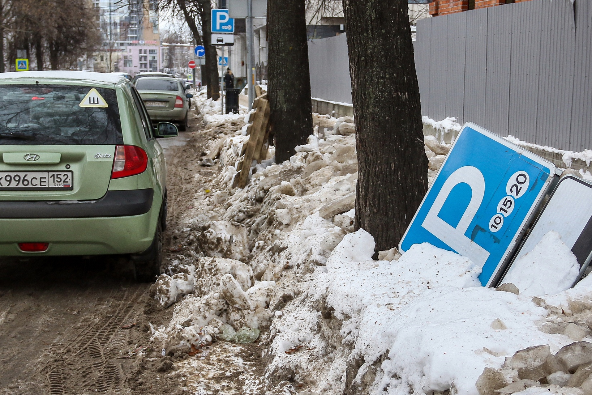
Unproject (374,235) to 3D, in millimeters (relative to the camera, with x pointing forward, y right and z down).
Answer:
(5308, 550, 264)

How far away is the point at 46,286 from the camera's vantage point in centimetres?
641

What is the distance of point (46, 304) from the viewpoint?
5.92 metres

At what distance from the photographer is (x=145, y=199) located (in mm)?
6127

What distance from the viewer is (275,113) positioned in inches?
412

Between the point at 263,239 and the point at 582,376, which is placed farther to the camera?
the point at 263,239

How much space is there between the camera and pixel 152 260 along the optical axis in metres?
6.32

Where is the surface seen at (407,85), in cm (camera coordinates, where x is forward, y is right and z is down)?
(527, 77, -77)

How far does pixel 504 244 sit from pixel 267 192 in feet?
14.4

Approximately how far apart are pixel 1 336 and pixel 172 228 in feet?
12.0

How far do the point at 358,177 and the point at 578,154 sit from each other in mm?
3606

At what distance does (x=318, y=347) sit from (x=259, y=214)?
368 centimetres

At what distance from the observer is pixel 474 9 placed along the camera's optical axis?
1187 cm

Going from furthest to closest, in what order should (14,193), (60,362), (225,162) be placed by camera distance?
(225,162) → (14,193) → (60,362)

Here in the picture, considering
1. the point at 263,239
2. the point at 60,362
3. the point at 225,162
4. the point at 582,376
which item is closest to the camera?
the point at 582,376

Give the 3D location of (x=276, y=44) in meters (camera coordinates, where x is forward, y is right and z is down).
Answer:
(10.42, -0.27, -2.08)

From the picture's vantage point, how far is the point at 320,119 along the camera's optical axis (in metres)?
16.1

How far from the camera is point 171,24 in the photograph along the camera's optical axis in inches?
1596

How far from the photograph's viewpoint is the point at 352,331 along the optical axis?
4.14 m

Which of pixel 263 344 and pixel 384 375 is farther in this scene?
pixel 263 344

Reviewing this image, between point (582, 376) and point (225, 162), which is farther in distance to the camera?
point (225, 162)

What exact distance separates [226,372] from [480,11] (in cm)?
786

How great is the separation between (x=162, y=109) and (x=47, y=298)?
19.0 metres
